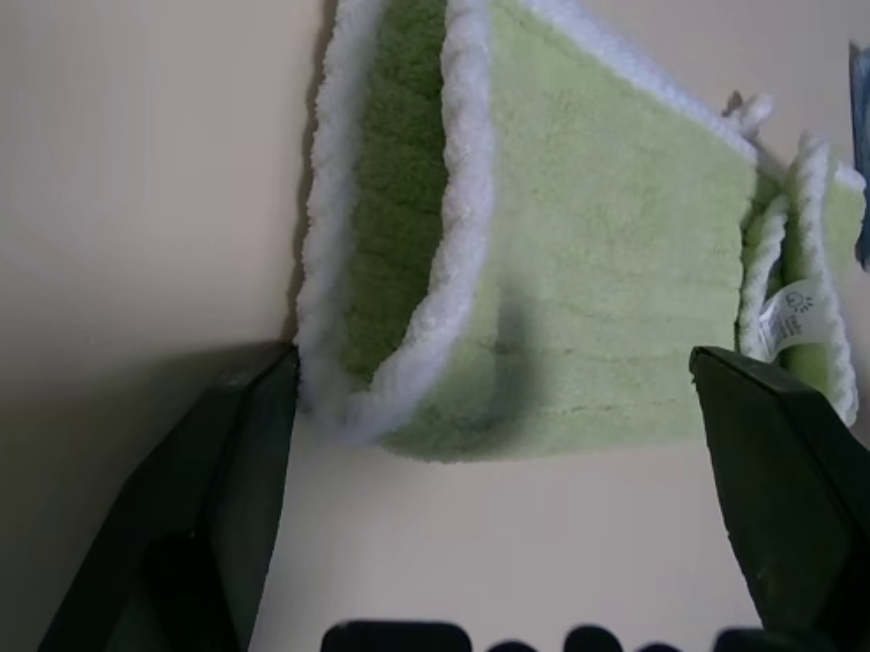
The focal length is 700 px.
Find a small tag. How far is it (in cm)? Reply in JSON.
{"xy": [791, 320], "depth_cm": 22.7}
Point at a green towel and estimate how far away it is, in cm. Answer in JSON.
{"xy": [538, 224], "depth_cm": 14.1}
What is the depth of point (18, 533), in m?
0.095
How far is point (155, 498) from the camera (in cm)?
7.6
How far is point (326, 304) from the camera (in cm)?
12.3
